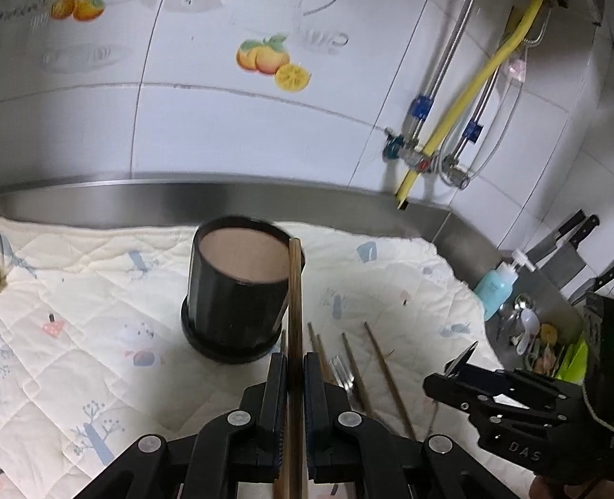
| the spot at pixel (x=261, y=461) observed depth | 2.4 inches |
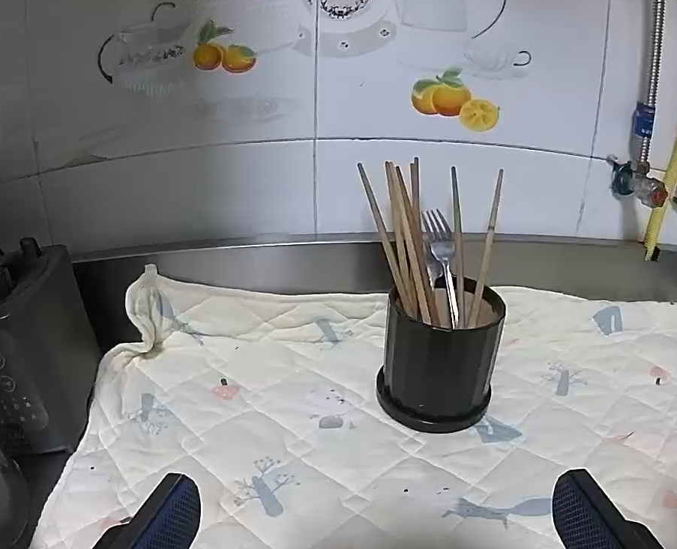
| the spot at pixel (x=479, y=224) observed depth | 20.9 inches |
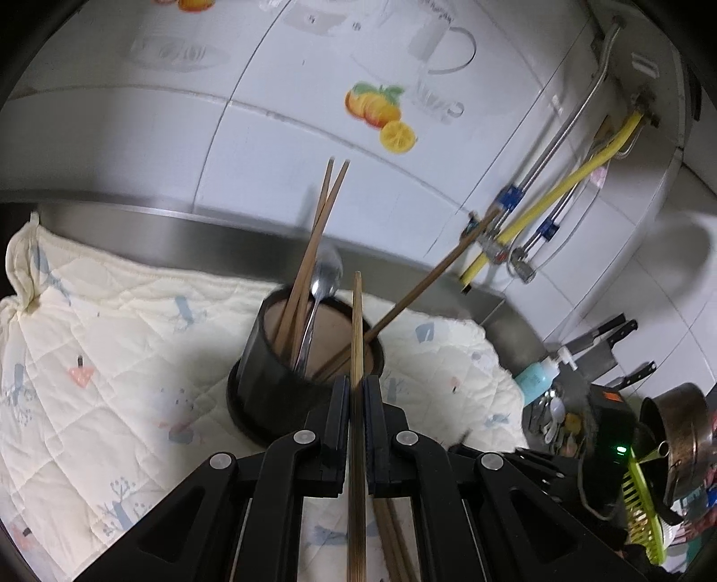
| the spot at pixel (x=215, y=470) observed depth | 2.4 inches |
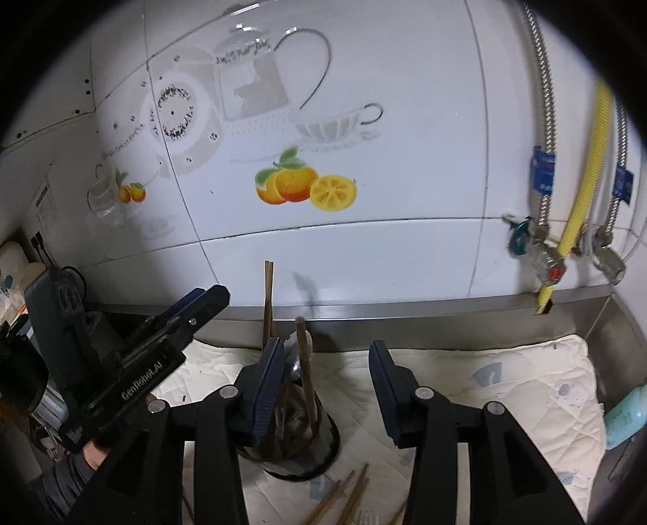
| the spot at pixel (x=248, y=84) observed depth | 6.6 inches |
